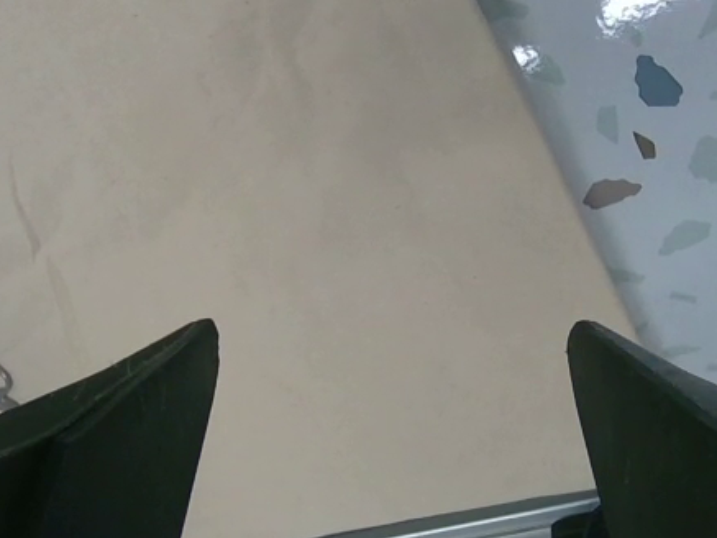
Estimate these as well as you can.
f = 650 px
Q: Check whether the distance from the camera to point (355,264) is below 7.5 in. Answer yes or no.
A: no
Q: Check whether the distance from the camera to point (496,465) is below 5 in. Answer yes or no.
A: no
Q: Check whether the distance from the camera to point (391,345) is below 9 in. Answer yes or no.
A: no
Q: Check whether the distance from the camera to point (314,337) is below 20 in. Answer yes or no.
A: yes
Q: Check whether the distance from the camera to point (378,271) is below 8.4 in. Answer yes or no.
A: no
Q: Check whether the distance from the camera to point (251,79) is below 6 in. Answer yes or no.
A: no
